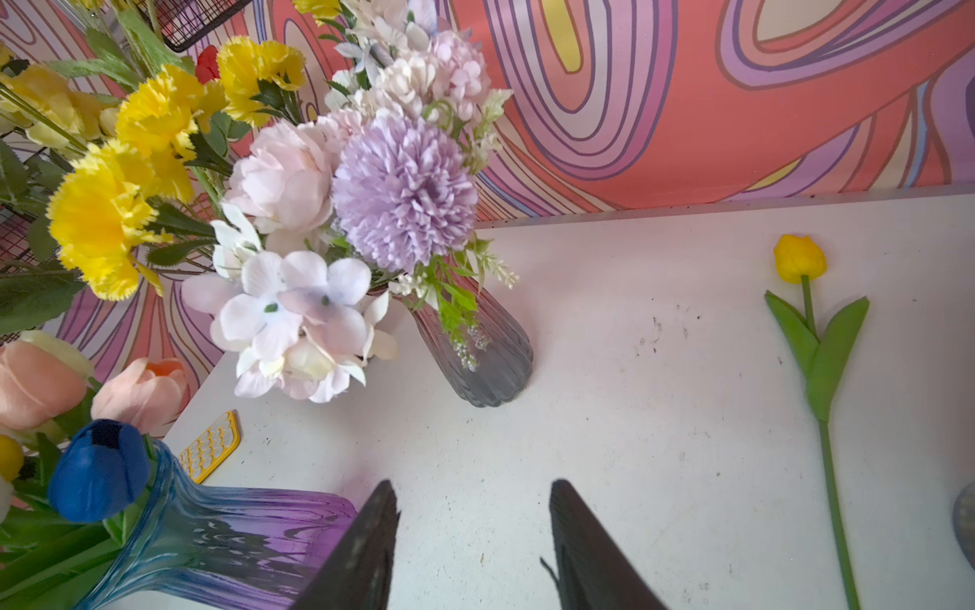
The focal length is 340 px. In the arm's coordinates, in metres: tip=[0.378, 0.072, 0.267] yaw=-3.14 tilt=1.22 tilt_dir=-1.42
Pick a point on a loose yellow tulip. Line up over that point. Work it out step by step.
Loose yellow tulip: at (800, 258)
Going straight down, the gripper lands at: (592, 587)
Gap right in the picture: about 0.246 m
Gap up in the picture: about 0.225 m
Picture right, in the arm's axes = (cos(yaw), sin(yaw)) = (cos(-3.14), sin(-3.14)) = (-1.000, -0.002)
Picture up, in the arm's axes = (-sin(yaw), cos(yaw)) = (0.002, -1.000)
Move = gap right * picture right + gap up * picture up = 0.246 * (-1.000, -0.002) + 0.225 * (0.002, -1.000) = (-0.246, -0.225) m
Goal = tip + move = (0.378, 0.072) + (-0.246, -0.225) = (0.132, -0.153) m
Length of the move = sqrt((-0.246)^2 + (-0.225)^2) = 0.333 m
Already lined up (within 0.02 m)? 0.333 >= 0.02, so no
